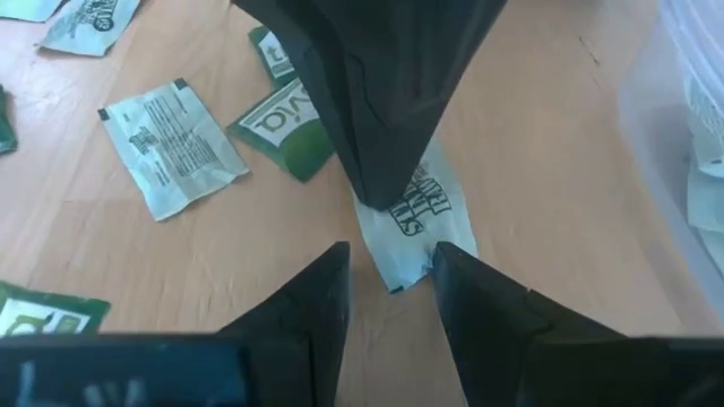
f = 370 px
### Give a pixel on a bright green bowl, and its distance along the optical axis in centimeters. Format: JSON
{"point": null, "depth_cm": null}

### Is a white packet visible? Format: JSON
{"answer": true}

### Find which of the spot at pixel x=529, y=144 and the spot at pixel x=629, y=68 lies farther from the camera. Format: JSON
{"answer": "spot at pixel x=629, y=68"}

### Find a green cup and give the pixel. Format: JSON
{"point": null}

